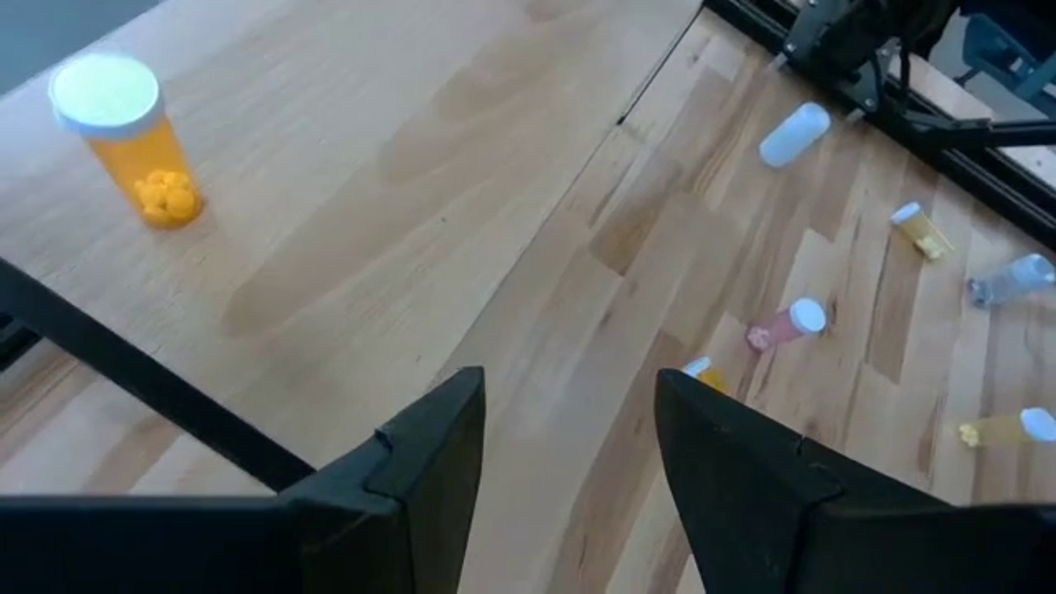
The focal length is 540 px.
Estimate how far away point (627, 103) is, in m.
0.293
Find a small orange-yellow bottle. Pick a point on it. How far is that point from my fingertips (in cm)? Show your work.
Where the fingertips would meet: at (581, 395), depth ≈ 11.0 cm
Small orange-yellow bottle: at (104, 89), depth ≈ 14.9 cm
Ahead = object depth - fingertip depth = 14.9 - 11.0 = 3.9 cm
Right of the fingertips ≈ -13.0 cm
Down from the fingertips ≈ -7.9 cm
Total distance = √(ahead² + right² + down²) = √(3.9² + (-13.0)² + (-7.9)²) = 15.7 cm
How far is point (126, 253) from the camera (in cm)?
19.2
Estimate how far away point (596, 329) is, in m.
0.404
